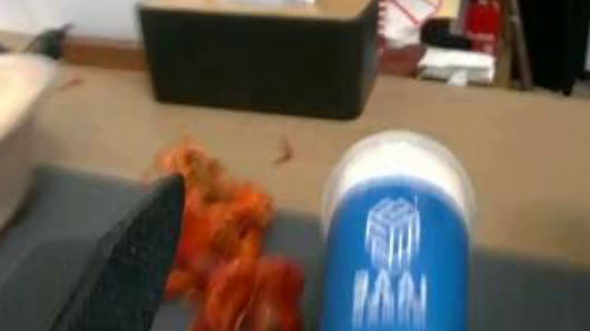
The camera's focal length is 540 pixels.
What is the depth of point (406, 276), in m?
0.252
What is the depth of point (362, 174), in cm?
28.6
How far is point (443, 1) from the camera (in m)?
1.133
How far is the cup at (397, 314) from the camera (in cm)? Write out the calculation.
Actual size ≈ 7.1 cm
Opposite edges: (320, 310), (466, 319)
Size in pixels = sqrt((466 - 320)^2 + (319 - 310)^2) = 146 px
Distance from the camera = focal length * actual size / size in pixels = 540 * 7.1 / 146 = 26.3 cm
